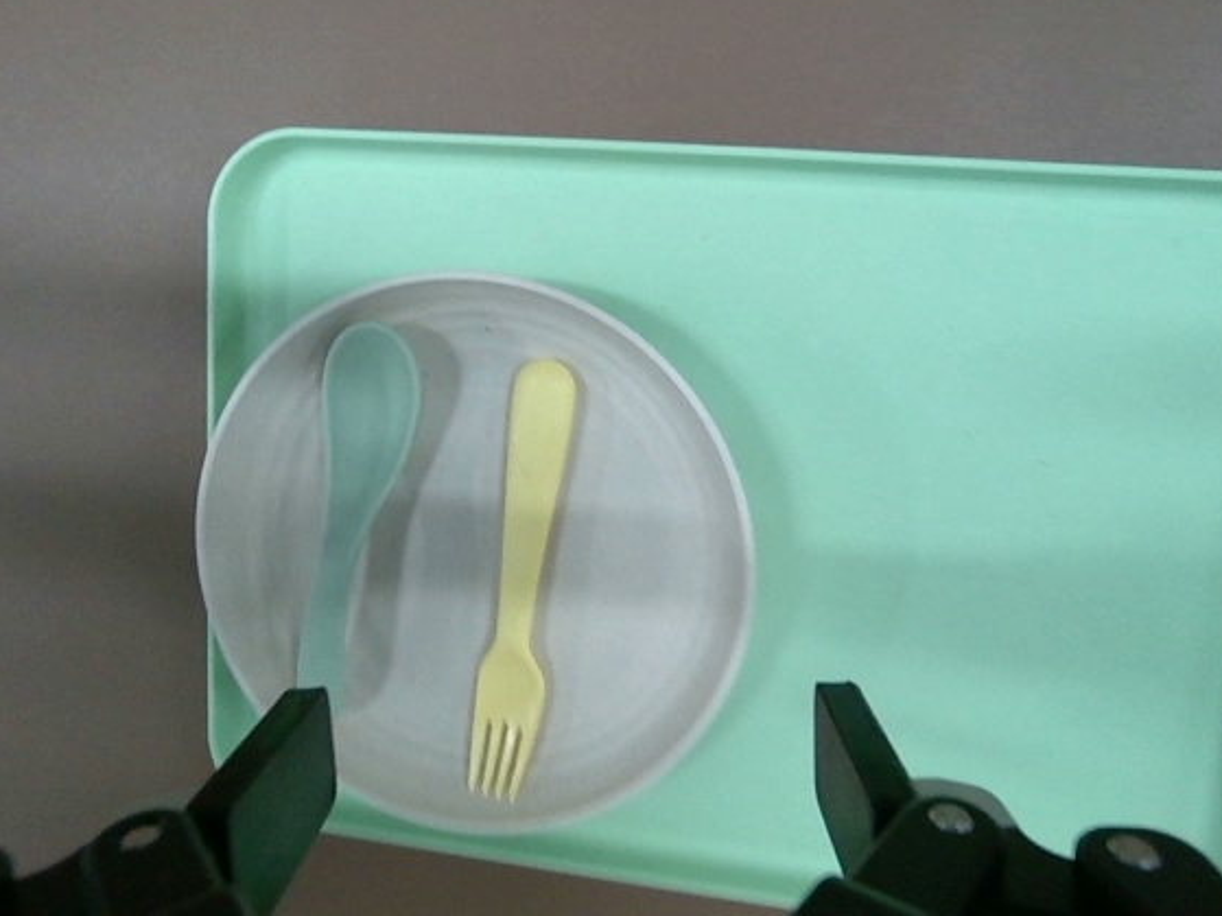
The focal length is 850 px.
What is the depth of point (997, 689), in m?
0.292
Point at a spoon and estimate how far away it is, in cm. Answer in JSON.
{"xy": [370, 363], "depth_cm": 29.0}
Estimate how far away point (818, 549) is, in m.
0.296
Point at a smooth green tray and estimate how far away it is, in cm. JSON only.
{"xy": [1011, 392], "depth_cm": 28.1}
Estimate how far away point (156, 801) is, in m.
0.349
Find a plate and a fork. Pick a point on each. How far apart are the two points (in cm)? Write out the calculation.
Plate: pixel (648, 582), depth ~ 30.5 cm
Fork: pixel (510, 687), depth ~ 31.2 cm
Difference in the image plane ~ 6.5 cm
Depth difference = 31.2 - 30.5 = 0.7 cm
Distance = sqrt(difference in the image plane**2 + depth difference**2) = sqrt(6.5**2 + 0.7**2) = 6.5 cm
